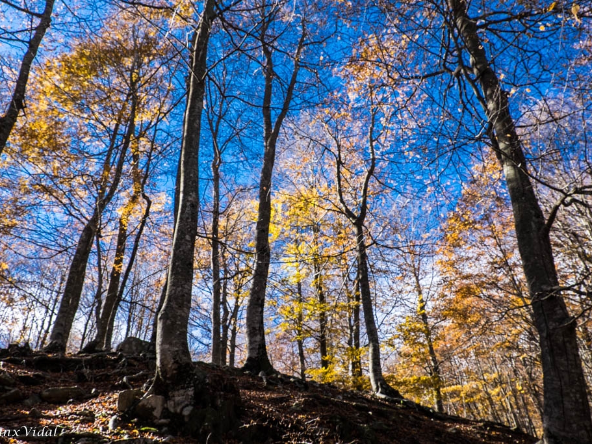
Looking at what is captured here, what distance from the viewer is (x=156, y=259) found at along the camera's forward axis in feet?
55.7

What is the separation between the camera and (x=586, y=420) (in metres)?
3.06

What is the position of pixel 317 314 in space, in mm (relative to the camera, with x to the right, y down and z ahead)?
(732, 3131, 9976)

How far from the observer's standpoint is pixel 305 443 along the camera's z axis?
3259 mm

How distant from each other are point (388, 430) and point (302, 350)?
30.7 ft

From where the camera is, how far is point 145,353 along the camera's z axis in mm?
6634

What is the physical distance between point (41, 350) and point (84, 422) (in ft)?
17.9

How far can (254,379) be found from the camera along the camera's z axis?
5730 millimetres

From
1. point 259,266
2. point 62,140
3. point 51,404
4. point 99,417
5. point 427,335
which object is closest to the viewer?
point 99,417

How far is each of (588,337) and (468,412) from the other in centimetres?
2535

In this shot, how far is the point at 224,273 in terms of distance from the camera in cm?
1220

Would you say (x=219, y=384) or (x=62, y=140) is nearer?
(x=219, y=384)

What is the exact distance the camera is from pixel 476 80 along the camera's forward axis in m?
4.50

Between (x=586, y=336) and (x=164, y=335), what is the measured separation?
10779 millimetres

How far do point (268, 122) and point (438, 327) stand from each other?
33.2 feet

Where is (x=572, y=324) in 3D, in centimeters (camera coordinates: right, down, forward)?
(316, 117, 334)

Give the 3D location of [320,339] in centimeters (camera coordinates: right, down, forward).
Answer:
(98, 472, 1193)

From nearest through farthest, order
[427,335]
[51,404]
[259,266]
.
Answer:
[51,404] < [259,266] < [427,335]

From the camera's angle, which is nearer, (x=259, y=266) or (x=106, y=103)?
(x=259, y=266)

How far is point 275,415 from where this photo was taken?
12.2 feet

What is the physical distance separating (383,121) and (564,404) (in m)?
4.29

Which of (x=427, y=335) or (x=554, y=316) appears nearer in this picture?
(x=554, y=316)

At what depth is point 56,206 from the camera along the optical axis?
826 cm
